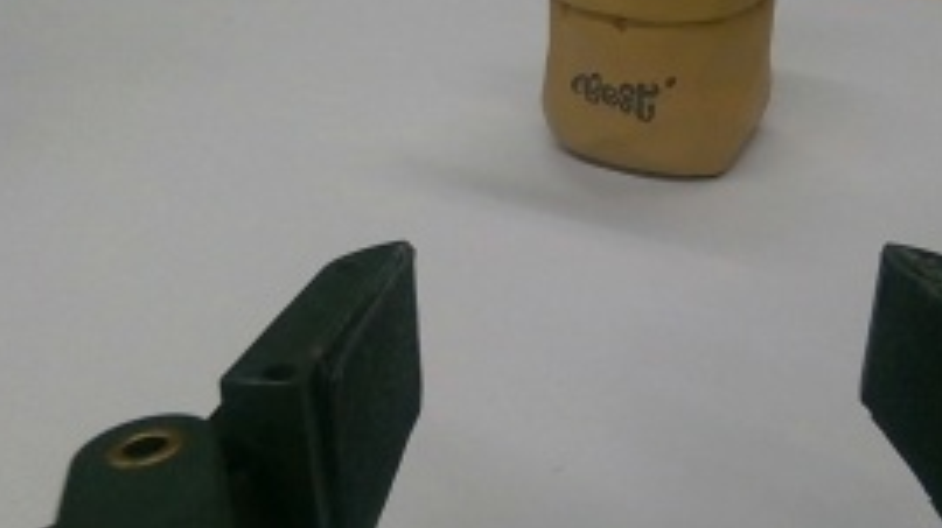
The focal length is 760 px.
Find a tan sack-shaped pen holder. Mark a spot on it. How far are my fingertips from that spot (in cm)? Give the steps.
Where the fingertips would meet: at (643, 323), depth ≈ 11.2 cm
Tan sack-shaped pen holder: at (660, 22), depth ≈ 23.3 cm
Forward = object depth − fingertip depth = 23.3 − 11.2 = 12.1 cm
Right of the fingertips ≈ 1.5 cm
Down from the fingertips ≈ -8.5 cm
Straight-line distance = √(forward² + right² + down²) = √(12.1² + 1.5² + (-8.5)²) = 14.9 cm
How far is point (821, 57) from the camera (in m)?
0.34
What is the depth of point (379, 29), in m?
0.40
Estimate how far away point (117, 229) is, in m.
0.28
